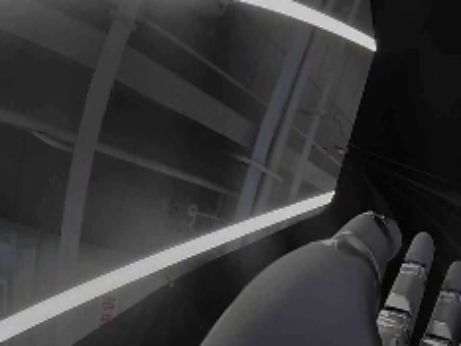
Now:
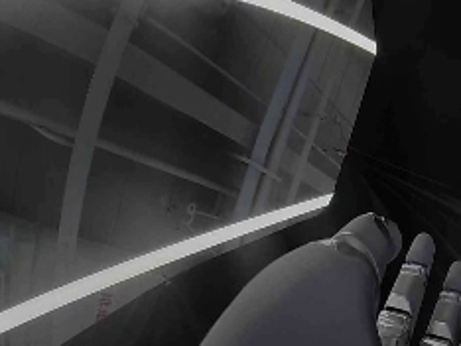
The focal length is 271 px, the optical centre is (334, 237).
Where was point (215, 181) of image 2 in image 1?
[216, 182]
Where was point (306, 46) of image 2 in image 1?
[304, 44]
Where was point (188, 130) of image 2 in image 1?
[188, 132]
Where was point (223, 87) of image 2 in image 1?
[222, 88]
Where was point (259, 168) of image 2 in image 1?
[259, 167]
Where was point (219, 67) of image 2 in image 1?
[218, 68]
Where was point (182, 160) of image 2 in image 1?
[182, 162]
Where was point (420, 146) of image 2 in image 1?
[421, 142]
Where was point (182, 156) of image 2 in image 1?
[182, 158]
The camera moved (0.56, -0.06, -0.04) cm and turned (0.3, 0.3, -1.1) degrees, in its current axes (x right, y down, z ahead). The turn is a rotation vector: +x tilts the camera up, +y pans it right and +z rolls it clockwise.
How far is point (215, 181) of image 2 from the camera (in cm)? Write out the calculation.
In image 1: (216, 182)
Lens distortion: too large to triangulate
Depth by eye ≈ 237.6 cm
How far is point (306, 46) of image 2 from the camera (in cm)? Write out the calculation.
In image 1: (304, 44)
Lens distortion: too large to triangulate
Depth by eye ≈ 279.9 cm
